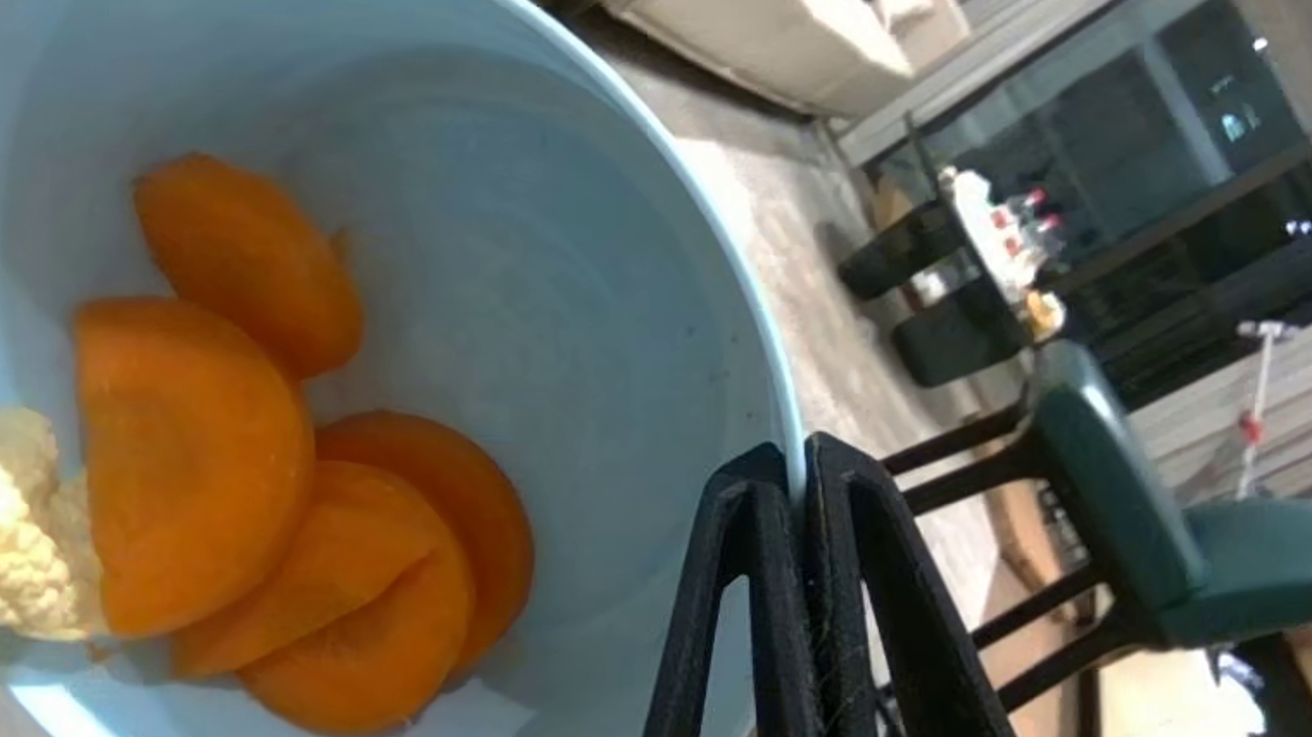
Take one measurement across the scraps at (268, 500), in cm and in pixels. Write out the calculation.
Actual size ≈ 6.6 cm
Edge pixels: (74, 369), (487, 649)
Size in pixels = √((487 - 74)² + (649 - 369)²) = 499 px
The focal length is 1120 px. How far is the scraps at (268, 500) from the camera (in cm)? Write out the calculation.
Distance from the camera = focal length × actual size / size in pixels = 1120 × 6.6 / 499 = 14.8 cm
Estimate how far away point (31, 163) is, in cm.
13.3
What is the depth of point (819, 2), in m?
2.655
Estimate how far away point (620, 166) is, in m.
0.136
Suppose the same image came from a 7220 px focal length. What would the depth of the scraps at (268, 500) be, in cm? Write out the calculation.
Distance from the camera = focal length × actual size / size in pixels = 7220 × 6.6 / 499 = 95.5 cm
